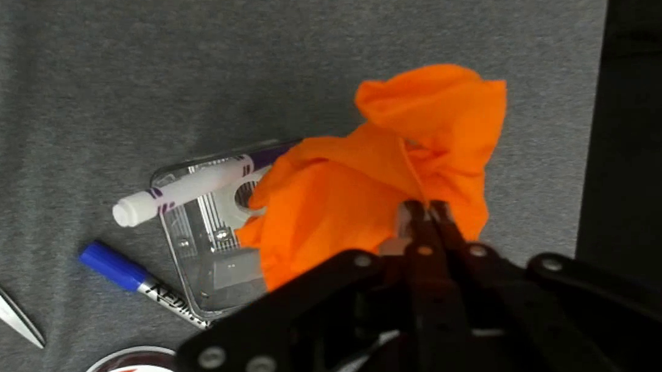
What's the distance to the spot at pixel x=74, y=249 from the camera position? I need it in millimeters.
329 millimeters
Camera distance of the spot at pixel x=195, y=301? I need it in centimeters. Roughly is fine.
36 centimeters
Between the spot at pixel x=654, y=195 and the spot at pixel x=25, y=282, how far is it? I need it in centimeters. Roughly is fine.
96 centimeters
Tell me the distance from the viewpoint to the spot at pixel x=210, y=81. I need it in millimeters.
321 millimeters
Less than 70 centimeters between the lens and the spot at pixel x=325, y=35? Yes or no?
yes
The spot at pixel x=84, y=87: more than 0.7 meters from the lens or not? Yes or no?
no
